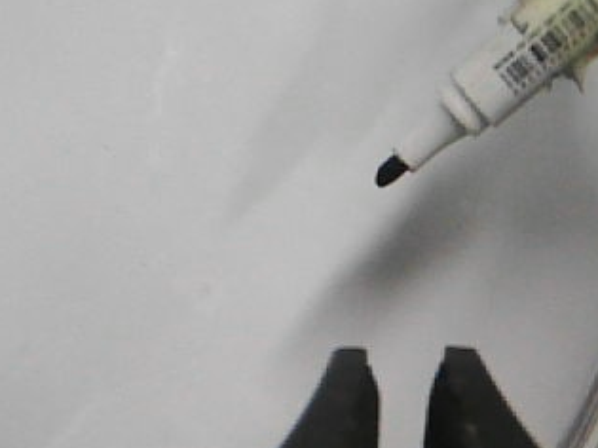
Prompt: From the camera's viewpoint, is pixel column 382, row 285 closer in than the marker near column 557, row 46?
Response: nope

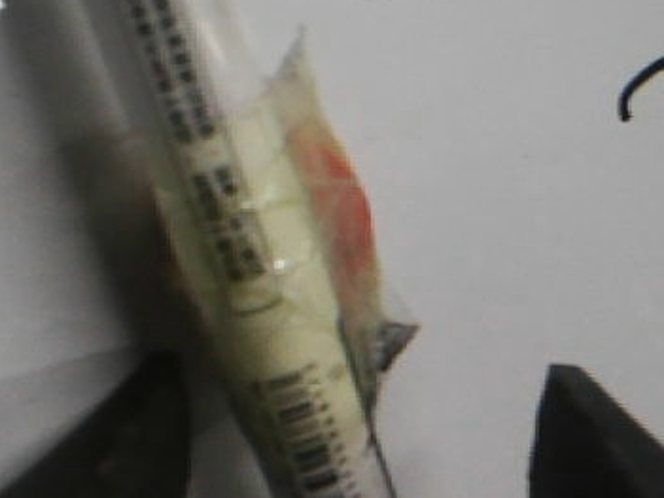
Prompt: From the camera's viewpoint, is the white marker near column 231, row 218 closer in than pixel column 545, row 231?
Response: yep

